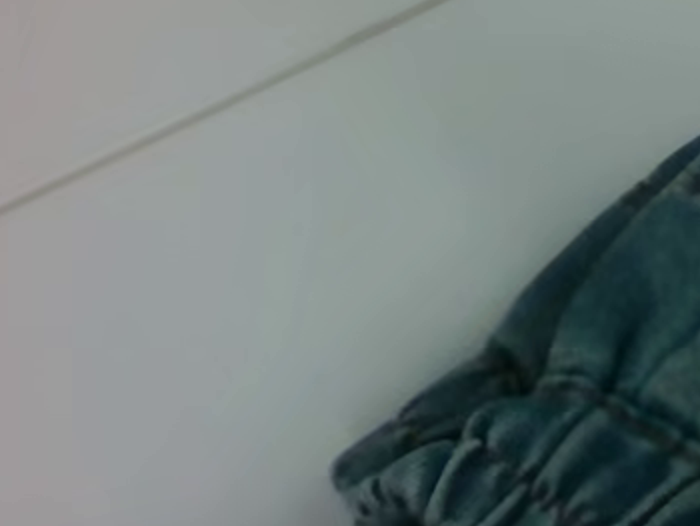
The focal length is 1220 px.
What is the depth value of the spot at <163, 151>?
313 mm

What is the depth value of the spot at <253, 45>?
333 mm

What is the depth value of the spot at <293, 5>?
341 mm

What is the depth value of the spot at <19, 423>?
269 mm

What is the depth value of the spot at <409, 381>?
260 mm

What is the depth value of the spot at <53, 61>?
340 mm

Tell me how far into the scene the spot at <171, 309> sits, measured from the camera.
281 mm

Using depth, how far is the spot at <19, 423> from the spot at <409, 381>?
85 mm

